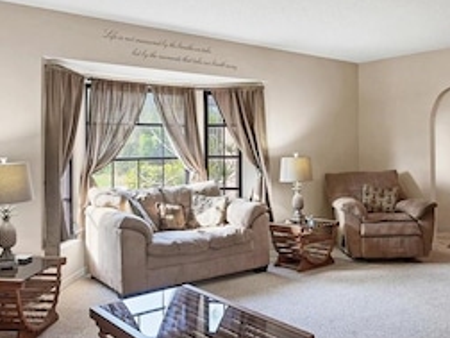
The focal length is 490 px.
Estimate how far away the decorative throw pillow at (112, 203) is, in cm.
464.1
